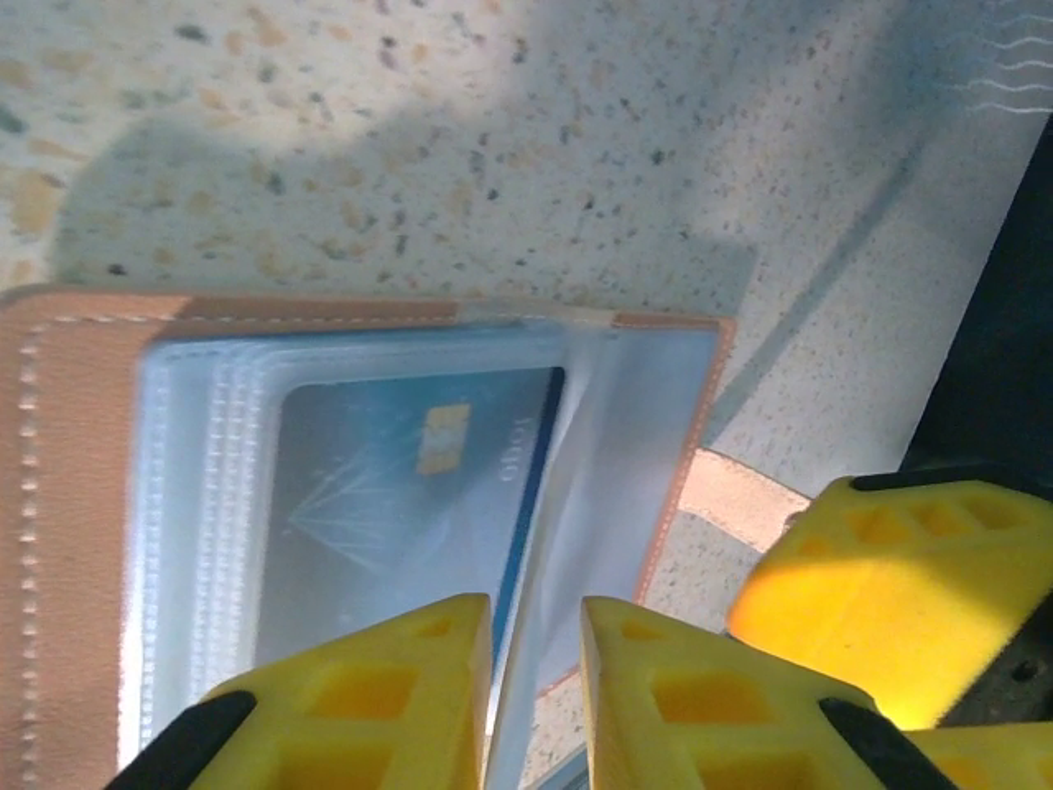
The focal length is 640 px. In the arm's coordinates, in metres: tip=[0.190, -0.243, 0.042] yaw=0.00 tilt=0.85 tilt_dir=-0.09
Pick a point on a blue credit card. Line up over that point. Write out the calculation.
Blue credit card: at (412, 496)
Spot straight below the gripper: (431, 554)
Gap right in the image ~ -0.002 m
Gap up in the image ~ 0.014 m
Image right, in the arm's axes = (cos(yaw), sin(yaw)) = (cos(0.00), sin(0.00)) = (1.000, 0.000)
Image up, in the arm's axes = (-sin(yaw), cos(yaw)) = (0.000, 1.000)
Move = gap right * image right + gap up * image up = -0.002 * (1.000, 0.000) + 0.014 * (0.000, 1.000) = (-0.002, 0.014) m
Target = tip + move = (0.190, -0.243) + (-0.002, 0.014) = (0.188, -0.229) m
Length of the move = sqrt((-0.002)**2 + 0.014**2) = 0.014 m
Lined up already (within 0.02 m)? 0.014 < 0.02, so yes
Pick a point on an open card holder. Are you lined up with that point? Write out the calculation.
Open card holder: at (64, 496)
Spot straight below the gripper: (431, 554)
Gap right in the image ~ -0.040 m
Gap up in the image ~ 0.031 m
Image right, in the arm's axes = (cos(yaw), sin(yaw)) = (cos(0.00), sin(0.00)) = (1.000, 0.000)
Image up, in the arm's axes = (-sin(yaw), cos(yaw)) = (0.000, 1.000)
Move = gap right * image right + gap up * image up = -0.040 * (1.000, 0.000) + 0.031 * (0.000, 1.000) = (-0.040, 0.031) m
Target = tip + move = (0.190, -0.243) + (-0.040, 0.031) = (0.150, -0.212) m
Length of the move = sqrt((-0.040)**2 + 0.031**2) = 0.051 m
Lined up (within 0.02 m)? 0.051 >= 0.02, so no
